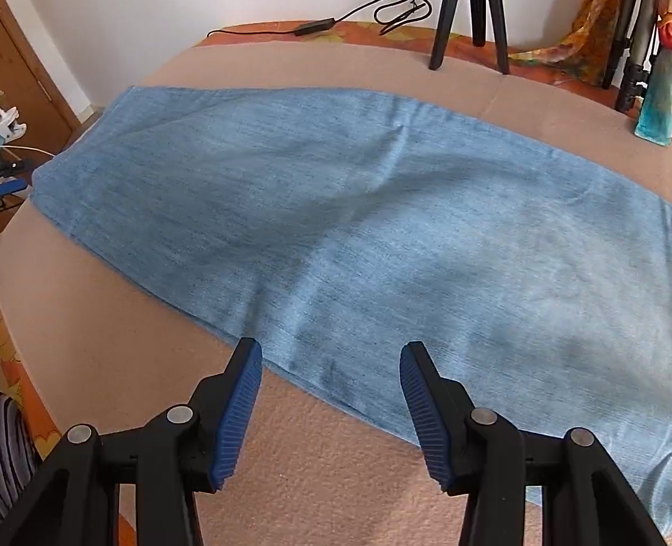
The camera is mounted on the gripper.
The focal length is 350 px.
### What distance separates the spot at pixel (226, 92) from the camera?
1) 7.8 inches
2) 4.4 inches
3) 24.5 inches
4) 13.8 inches
4)

### Estimate depth: the spot at pixel (394, 63).
1) 6.7 inches
2) 13.3 inches
3) 3.3 inches
2)

### What depth does the camera see the spot at pixel (142, 383) at?
1) 7.6 inches
2) 5.0 inches
1)

### If you measured straight from the spot at pixel (142, 383) to the spot at pixel (214, 467) with a ruler, what would you get?
1) 6.5 inches
2) 3.7 inches
1)

### Depth of the spot at pixel (529, 456) from the viewer?
1) 2.6 inches
2) 0.6 inches
3) 1.2 inches
1)

### At what distance from the camera does the spot at pixel (225, 103) appear?
1) 25.2 inches
2) 12.1 inches
3) 5.8 inches
2)

### Using depth, how far is the spot at pixel (529, 456) from the spot at pixel (225, 103)?
1) 7.4 inches
2) 14.1 inches
2)

